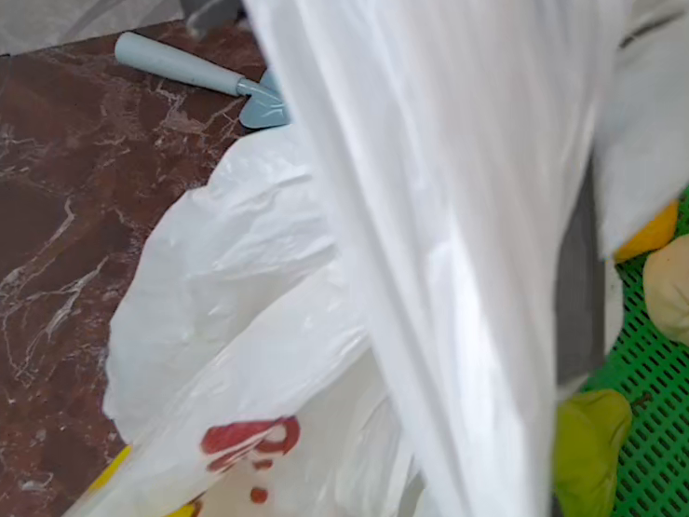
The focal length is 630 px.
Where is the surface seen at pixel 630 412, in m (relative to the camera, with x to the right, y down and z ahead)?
(0.163, 0.083, 0.344)

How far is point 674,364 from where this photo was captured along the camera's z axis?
373mm

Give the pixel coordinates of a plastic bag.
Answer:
[417, 79]

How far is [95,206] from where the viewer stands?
51.0cm

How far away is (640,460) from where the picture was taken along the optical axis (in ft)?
1.14

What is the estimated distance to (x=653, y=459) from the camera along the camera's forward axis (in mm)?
347

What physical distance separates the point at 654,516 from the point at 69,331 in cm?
36.4

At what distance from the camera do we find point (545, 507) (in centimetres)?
7.8

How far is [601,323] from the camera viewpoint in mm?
130

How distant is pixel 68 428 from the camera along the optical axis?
424mm

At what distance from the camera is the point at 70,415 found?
0.43 m

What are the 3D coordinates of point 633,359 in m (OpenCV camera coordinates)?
(0.182, 0.062, 0.379)

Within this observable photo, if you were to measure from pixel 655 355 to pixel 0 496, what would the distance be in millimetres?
370
